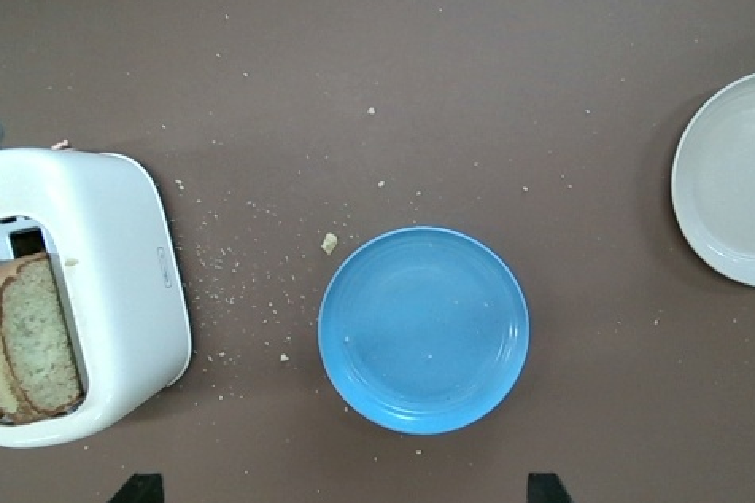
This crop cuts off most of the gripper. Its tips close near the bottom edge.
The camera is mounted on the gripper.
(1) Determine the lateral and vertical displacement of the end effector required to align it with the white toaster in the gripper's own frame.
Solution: 8 inches to the left / 3 inches up
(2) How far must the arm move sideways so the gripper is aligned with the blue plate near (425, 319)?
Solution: 2 inches to the right
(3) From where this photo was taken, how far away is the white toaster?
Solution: 18 inches
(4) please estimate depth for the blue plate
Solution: 23 inches
